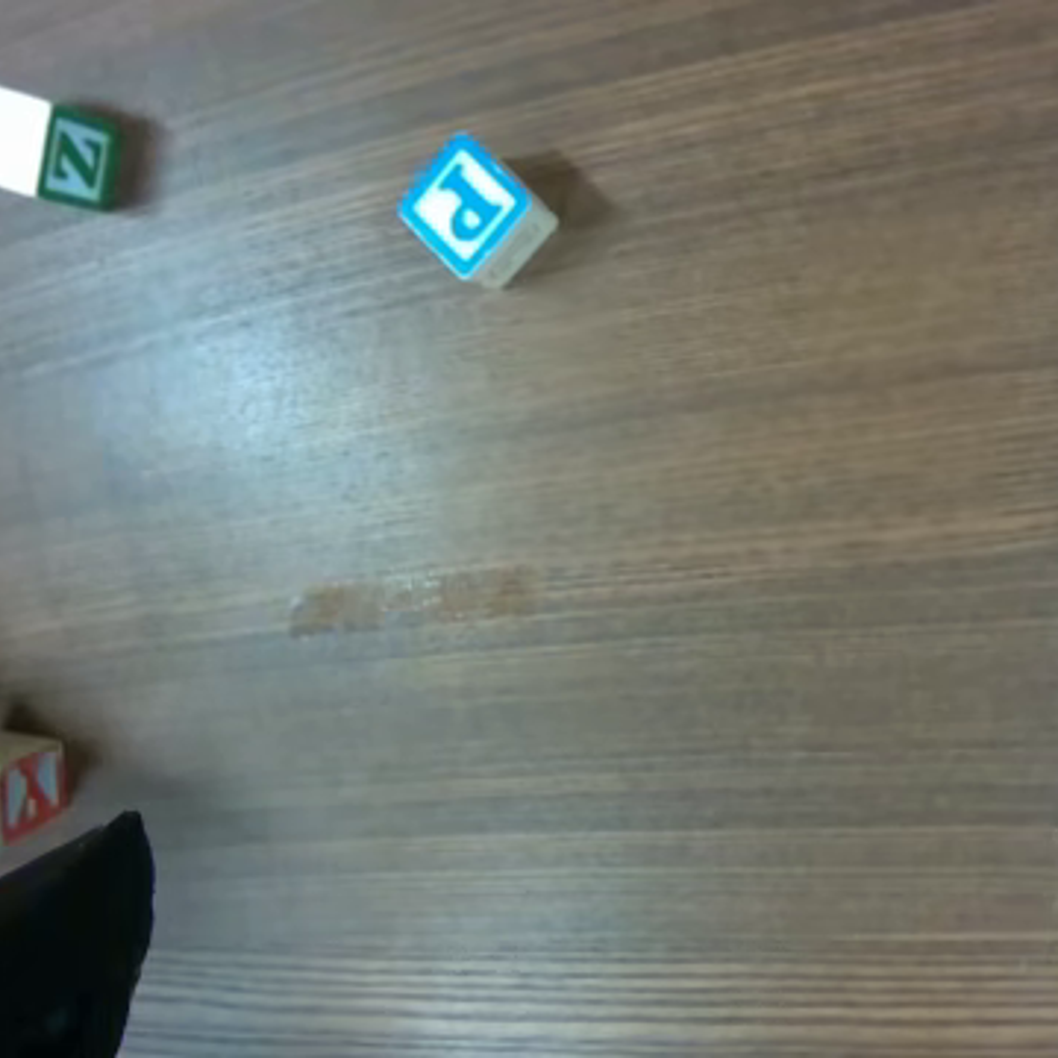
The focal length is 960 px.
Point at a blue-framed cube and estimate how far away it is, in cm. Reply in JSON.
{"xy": [480, 218], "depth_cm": 26.7}
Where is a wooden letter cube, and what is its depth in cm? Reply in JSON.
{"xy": [16, 759], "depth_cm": 34.3}
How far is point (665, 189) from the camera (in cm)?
28.3
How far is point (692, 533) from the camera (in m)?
0.295
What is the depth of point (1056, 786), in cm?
28.0
